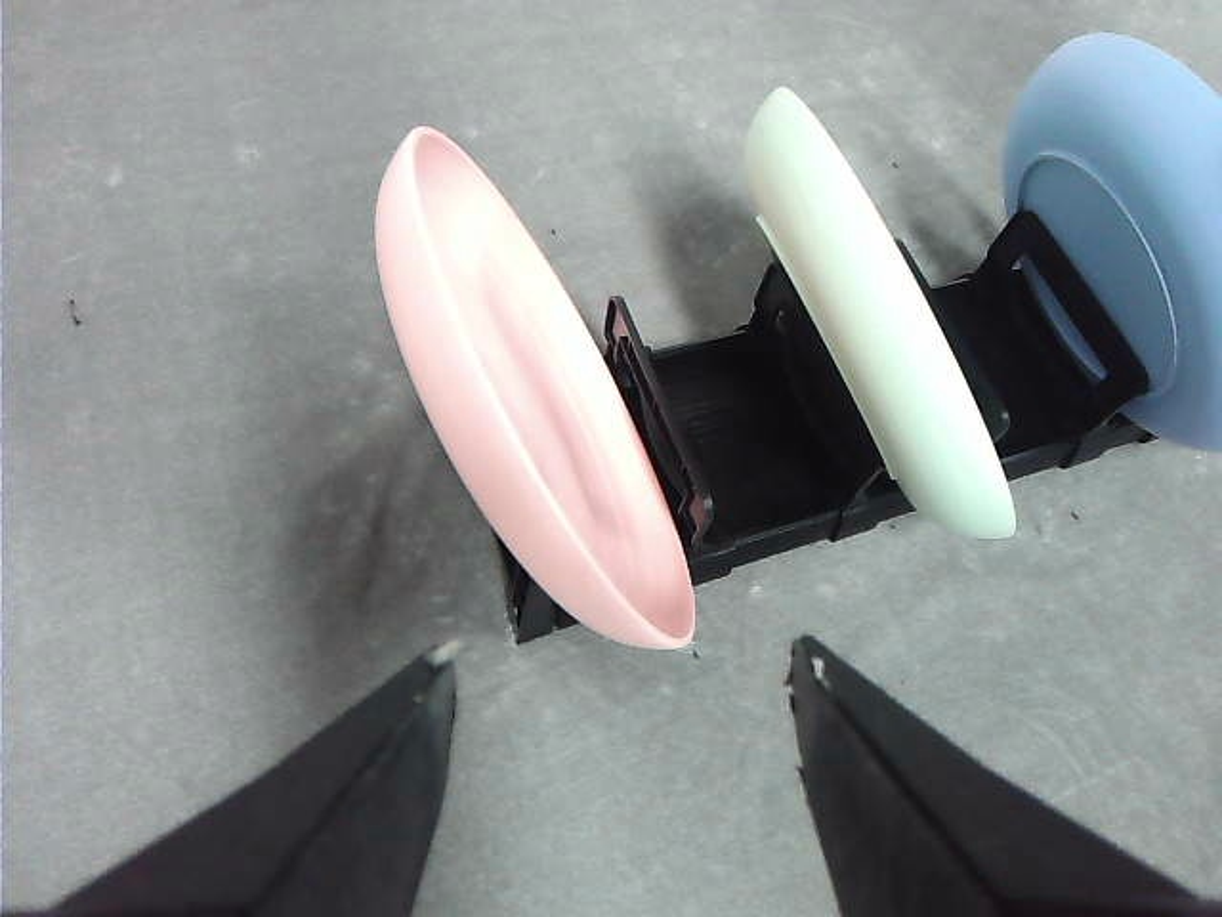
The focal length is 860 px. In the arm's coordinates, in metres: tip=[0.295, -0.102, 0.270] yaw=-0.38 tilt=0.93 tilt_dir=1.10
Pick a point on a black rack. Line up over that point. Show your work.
Black rack: pixel (766, 459)
Going straight down, the gripper lands at: (550, 883)
Gap right in the image ≈ 0.095 m
Gap up in the image ≈ 0.185 m
Image right, in the arm's axes = (cos(yaw), sin(yaw)) = (cos(-0.38), sin(-0.38)) = (0.929, -0.371)
Image up, in the arm's axes = (-sin(yaw), cos(yaw)) = (0.371, 0.929)
Move = gap right × image right + gap up × image up = 0.095 × (0.929, -0.371) + 0.185 × (0.371, 0.929) = (0.157, 0.137) m
Target = tip + move = (0.295, -0.102) + (0.157, 0.137) = (0.452, 0.035) m
Distance to move = √(0.157² + 0.137²) = 0.208 m
Lined up before moving (within 0.02 m)? 0.208 ≥ 0.02, so no
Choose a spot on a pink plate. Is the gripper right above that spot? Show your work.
Pink plate: pixel (548, 497)
Going straight down, the gripper lands at: (550, 883)
Gap right in the image ≈ -0.013 m
Gap up in the image ≈ 0.069 m
Image right, in the arm's axes = (cos(yaw), sin(yaw)) = (cos(-0.38), sin(-0.38)) = (0.929, -0.371)
Image up, in the arm's axes = (-sin(yaw), cos(yaw)) = (0.371, 0.929)
Move = gap right × image right + gap up × image up = -0.013 × (0.929, -0.371) + 0.069 × (0.371, 0.929) = (0.014, 0.069) m
Target = tip + move = (0.295, -0.102) + (0.014, 0.069) = (0.309, -0.033) m
Distance to move = √(0.014² + 0.069²) = 0.070 m
Lined up (within 0.02 m)? 0.070 ≥ 0.02, so no
